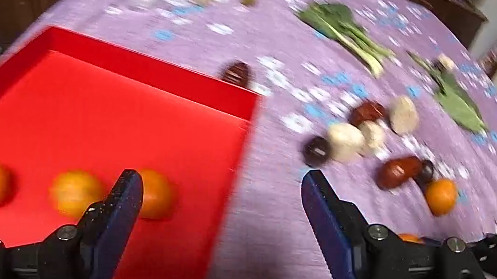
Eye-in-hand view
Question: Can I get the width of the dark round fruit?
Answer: Roughly 1.1 inches.

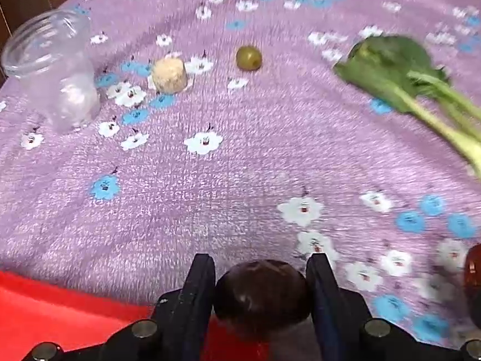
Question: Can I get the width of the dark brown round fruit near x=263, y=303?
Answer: Roughly 1.3 inches.

